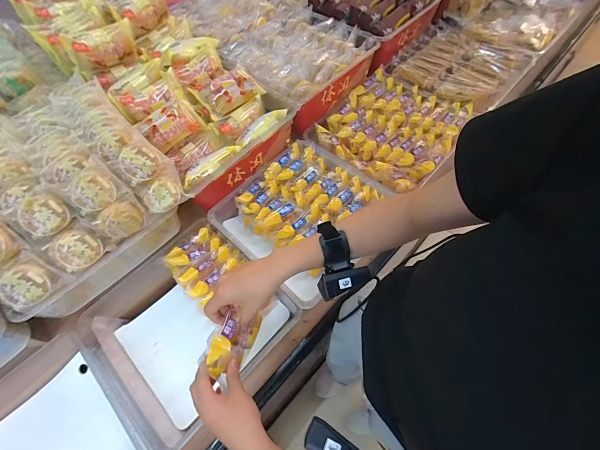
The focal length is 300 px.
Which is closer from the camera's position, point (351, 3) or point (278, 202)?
point (278, 202)

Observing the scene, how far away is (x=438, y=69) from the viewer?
2.646 feet

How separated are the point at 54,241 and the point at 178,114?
0.322m

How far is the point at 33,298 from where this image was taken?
0.444 metres

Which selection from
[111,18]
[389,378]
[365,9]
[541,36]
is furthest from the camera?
[541,36]

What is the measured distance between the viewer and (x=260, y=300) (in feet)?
1.277

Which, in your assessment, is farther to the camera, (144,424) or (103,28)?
(103,28)

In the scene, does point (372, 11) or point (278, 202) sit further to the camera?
point (372, 11)

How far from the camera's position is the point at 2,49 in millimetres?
618

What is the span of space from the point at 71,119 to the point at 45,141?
5.7 cm

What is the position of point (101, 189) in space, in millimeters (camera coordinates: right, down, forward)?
(-310, -55, 465)

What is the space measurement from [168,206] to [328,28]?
2.065 feet

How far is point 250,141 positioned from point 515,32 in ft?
3.053

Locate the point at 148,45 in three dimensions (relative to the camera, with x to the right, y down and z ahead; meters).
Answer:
(-0.353, -0.417, 0.693)

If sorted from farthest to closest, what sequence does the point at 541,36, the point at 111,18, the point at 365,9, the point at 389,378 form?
the point at 541,36 > the point at 365,9 > the point at 111,18 > the point at 389,378

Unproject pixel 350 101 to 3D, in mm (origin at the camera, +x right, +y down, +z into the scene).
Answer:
(128, -312, 754)

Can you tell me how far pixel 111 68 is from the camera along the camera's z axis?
0.639 meters

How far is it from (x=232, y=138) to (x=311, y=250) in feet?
1.254

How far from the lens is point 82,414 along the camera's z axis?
23.40 inches

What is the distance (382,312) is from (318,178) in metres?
0.338

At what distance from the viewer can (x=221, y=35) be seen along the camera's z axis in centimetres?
74.3

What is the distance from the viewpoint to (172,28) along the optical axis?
74.4 cm

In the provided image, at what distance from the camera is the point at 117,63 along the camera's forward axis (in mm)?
635
